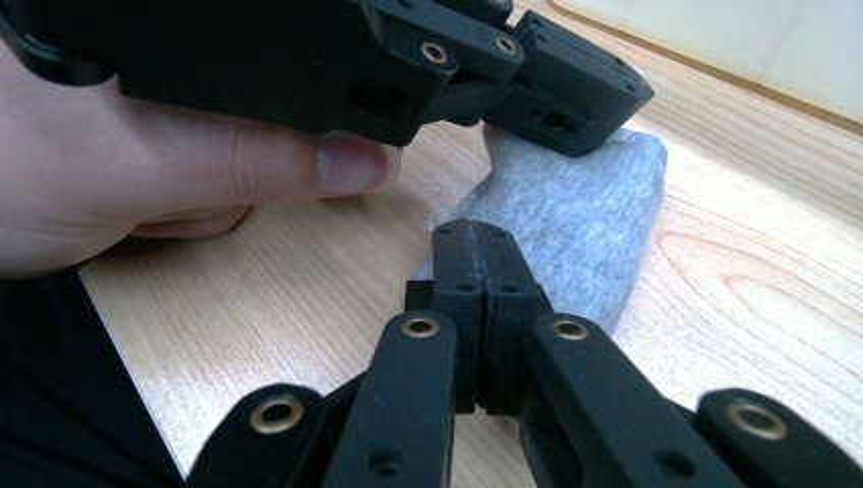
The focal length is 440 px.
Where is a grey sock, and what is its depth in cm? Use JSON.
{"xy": [572, 204], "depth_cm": 11.1}
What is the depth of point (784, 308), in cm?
11.8
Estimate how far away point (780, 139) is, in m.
0.153
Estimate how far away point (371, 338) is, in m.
0.122
